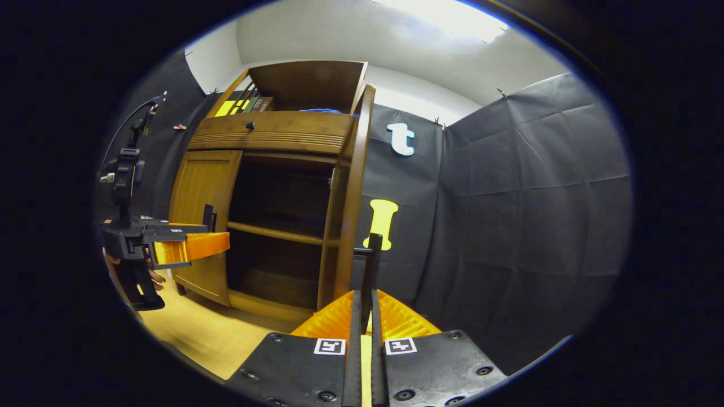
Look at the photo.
<question>Pixel (x=408, y=246) or pixel (x=256, y=282), farther from camera?</question>
<answer>Pixel (x=408, y=246).</answer>
<question>Find the depth of pixel (x=456, y=178). No need to be exact. Spell it out.</question>
<answer>Ninety-six centimetres.</answer>
<question>Depth to pixel (x=381, y=137), please. No need to be exact. Spell it out.</question>
<answer>One hundred five centimetres.</answer>
<question>How far away does pixel (x=297, y=321) sit from the point where this was shot? No need to be exact. Spell it out.</question>
<answer>Forty-one centimetres.</answer>
<question>Depth reading at pixel (x=403, y=154)? No need to be exact. Spell it out.</question>
<answer>One hundred six centimetres.</answer>
<question>Checking: how far is pixel (x=373, y=125) from my camera right now? No need to be exact. Spell it out.</question>
<answer>One hundred five centimetres.</answer>
<question>Roughly how far is pixel (x=256, y=282) from pixel (x=373, y=125) in the actual scene? No need to be exact. Spell it out.</question>
<answer>One hundred seventeen centimetres.</answer>
